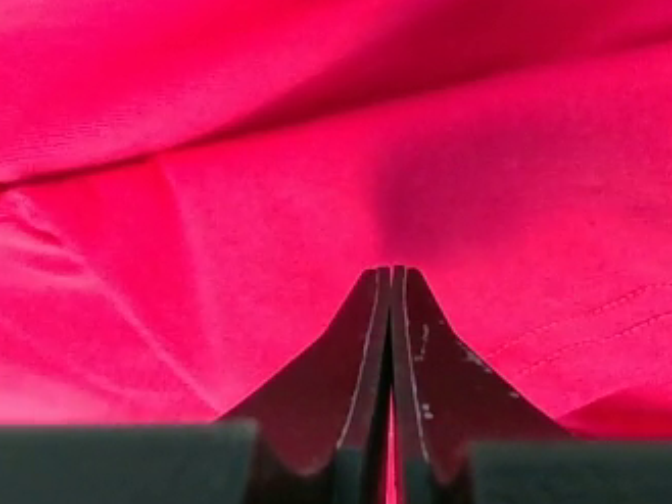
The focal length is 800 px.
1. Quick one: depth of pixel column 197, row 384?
It's 184 mm away.
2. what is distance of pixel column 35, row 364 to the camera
Roughly 198 mm from the viewpoint.
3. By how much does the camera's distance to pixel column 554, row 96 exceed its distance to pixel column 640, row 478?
Roughly 103 mm farther from the camera.
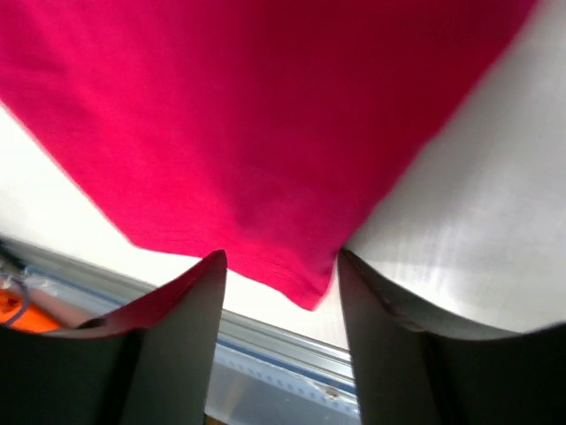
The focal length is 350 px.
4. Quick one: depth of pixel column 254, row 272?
It's 187 mm away.
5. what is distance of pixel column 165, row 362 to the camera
Roughly 77 mm from the viewpoint.
